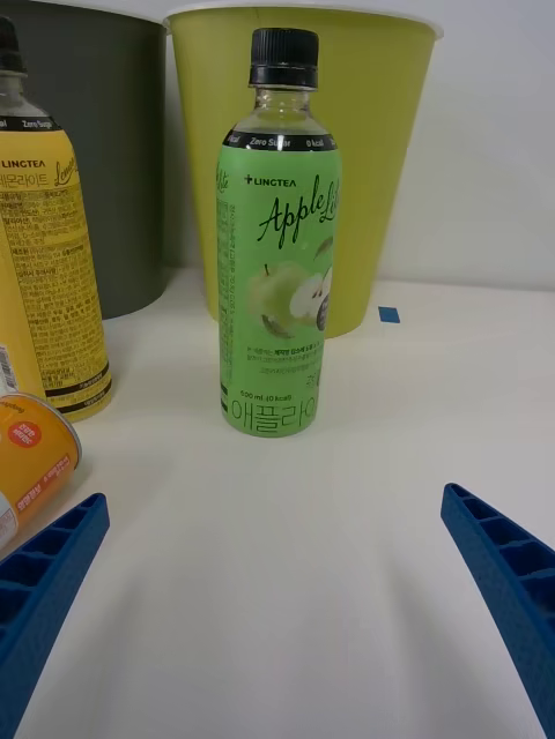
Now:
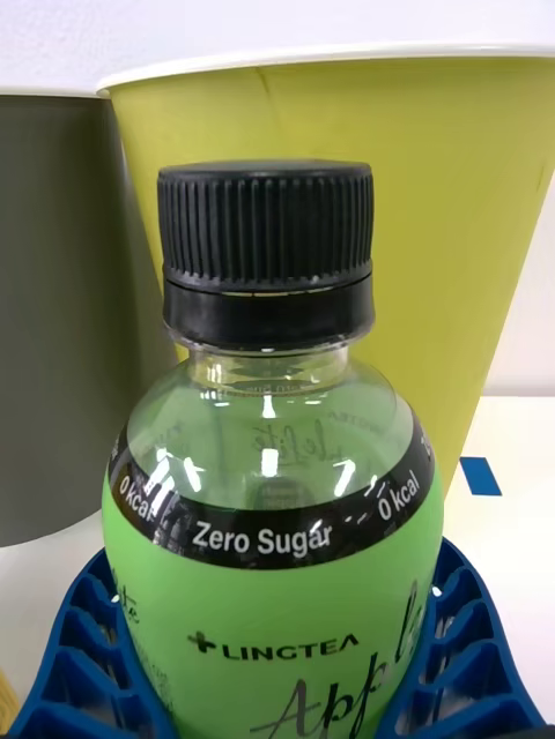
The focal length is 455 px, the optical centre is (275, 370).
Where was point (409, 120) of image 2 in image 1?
[325, 40]
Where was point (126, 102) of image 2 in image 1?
[183, 24]
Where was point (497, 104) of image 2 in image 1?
[368, 37]
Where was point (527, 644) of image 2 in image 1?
[392, 372]
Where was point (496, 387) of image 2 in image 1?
[416, 276]
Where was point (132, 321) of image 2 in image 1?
[161, 187]
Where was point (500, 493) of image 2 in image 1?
[399, 322]
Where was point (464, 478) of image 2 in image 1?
[378, 315]
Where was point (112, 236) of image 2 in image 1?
[157, 119]
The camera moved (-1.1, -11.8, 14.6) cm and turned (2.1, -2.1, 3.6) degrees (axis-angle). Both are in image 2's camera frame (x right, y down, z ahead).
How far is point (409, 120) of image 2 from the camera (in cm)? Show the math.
Match in image 1: (325, 40)
Lens distortion: small
Corrected for the turn = (325, 40) rotated by (-2.1, 2.1, -3.6) degrees = (321, 61)
Parallax in x = 321 − 409 = -88 px
Pixels from centre = 321 − 275 = 46 px
Depth = (focal length × move right − pixels from centre × move ahead) ÷ parallax = (455 × (-1.1) − 46 × 14.6) ÷ (-88) = (-500.5 − 671.6) ÷ (-88) = -1172.1 ÷ (-88) = 13.3 cm
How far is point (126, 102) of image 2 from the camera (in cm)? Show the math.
Match in image 1: (183, 24)
Lens distortion: too large to triangulate
Depth ≈ 15.8 cm
